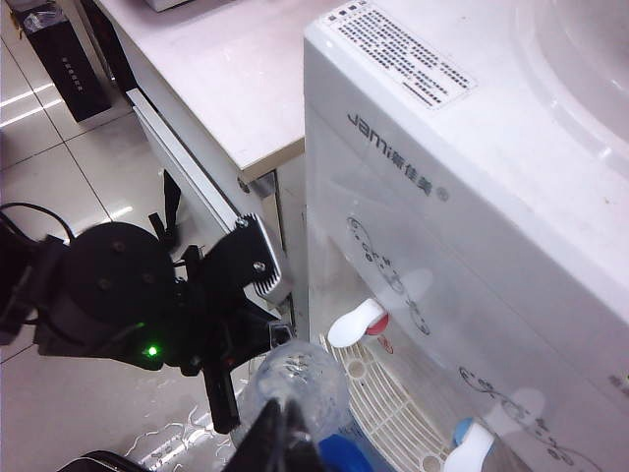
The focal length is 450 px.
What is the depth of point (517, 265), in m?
0.174
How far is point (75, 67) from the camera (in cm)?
137.5
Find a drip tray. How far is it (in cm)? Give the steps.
Pixel: (393, 413)
Edge pixels: (357, 420), (401, 385)
Apparent size = √((401 − 357)² + (420 − 385)²) = 56 px
True size ≈ 6.1 cm
Distance from the camera = focal length × true size / apparent size = 450 × 6.1 / 56 = 49.0 cm
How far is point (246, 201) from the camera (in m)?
0.559
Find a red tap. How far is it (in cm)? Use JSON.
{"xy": [359, 324], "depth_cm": 31.2}
